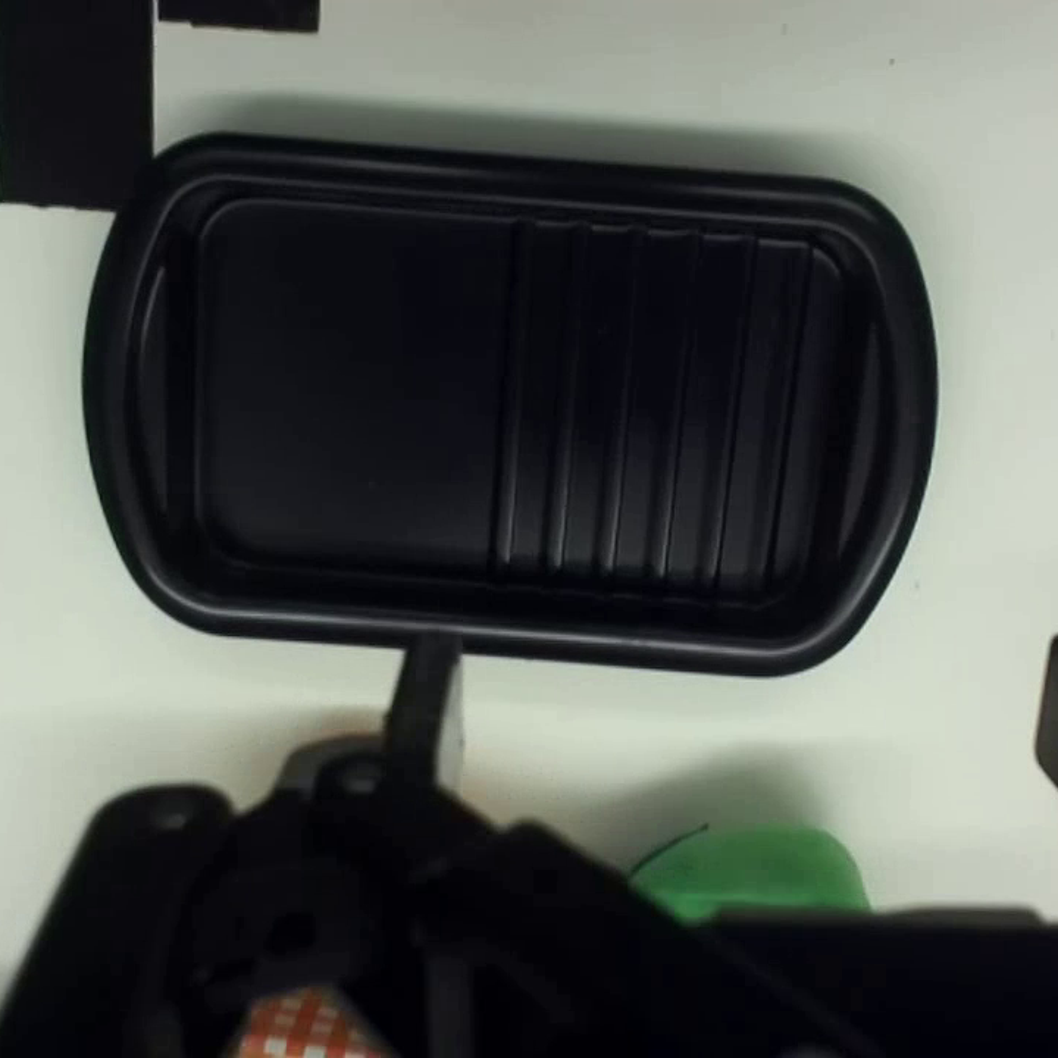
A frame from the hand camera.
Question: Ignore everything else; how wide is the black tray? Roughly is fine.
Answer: 6 inches

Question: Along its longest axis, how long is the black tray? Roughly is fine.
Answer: 10 inches

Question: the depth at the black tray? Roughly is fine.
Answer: 14 inches

